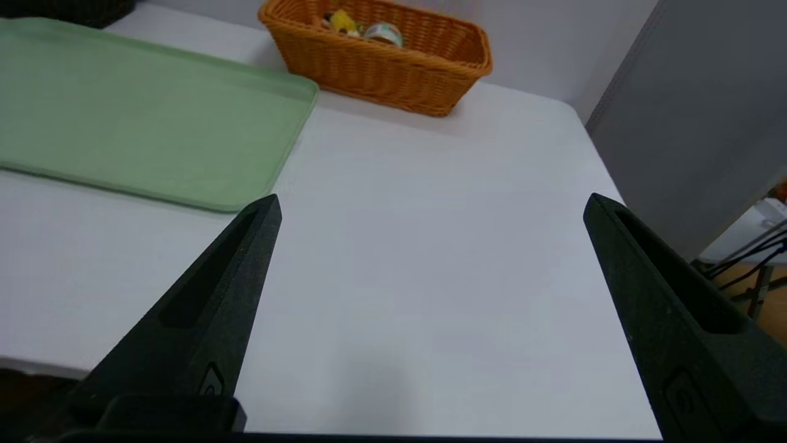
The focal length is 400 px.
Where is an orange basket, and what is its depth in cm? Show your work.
Position in the image: (382, 67)
Edges: (260, 21), (482, 77)
Span in the image = √((482 − 260)² + (77 − 21)²) = 229 px
Real span ≈ 26.6 cm
Depth = focal length × real span ÷ span in the image = 400 × 26.6 ÷ 229 = 46.5 cm
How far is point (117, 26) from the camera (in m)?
0.551
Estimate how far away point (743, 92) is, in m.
0.686
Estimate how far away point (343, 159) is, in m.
0.435
